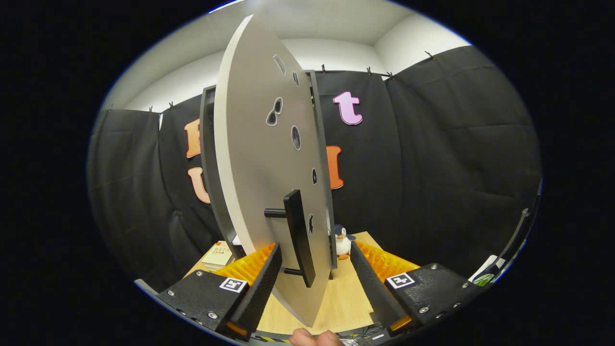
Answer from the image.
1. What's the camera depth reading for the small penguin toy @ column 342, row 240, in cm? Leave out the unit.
66.2
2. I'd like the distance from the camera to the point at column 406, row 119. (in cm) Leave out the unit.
84.0
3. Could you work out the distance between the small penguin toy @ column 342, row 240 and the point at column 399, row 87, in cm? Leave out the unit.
116.7
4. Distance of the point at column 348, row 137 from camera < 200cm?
Yes
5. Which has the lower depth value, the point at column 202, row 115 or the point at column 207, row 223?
point at column 202, row 115
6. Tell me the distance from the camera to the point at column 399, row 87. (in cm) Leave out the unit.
79.3
